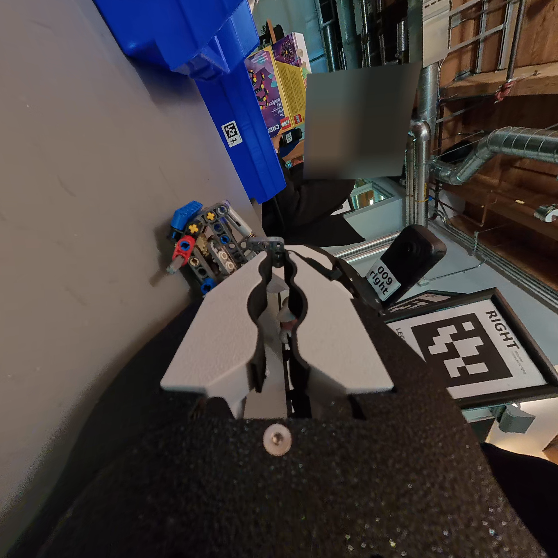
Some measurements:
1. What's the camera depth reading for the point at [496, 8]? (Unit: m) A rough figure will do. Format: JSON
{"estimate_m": 2.5}
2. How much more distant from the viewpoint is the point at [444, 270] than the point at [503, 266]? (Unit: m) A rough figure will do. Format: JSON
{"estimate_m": 0.4}
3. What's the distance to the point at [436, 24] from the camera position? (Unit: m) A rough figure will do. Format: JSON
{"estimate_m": 2.5}
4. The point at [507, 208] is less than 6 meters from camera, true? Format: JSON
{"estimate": true}
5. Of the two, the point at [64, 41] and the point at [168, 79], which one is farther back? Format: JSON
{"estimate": "point at [168, 79]"}
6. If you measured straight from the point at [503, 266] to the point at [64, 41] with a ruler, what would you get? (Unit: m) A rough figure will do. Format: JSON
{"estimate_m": 3.9}
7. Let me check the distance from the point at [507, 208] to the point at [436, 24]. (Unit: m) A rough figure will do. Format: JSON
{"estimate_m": 2.1}
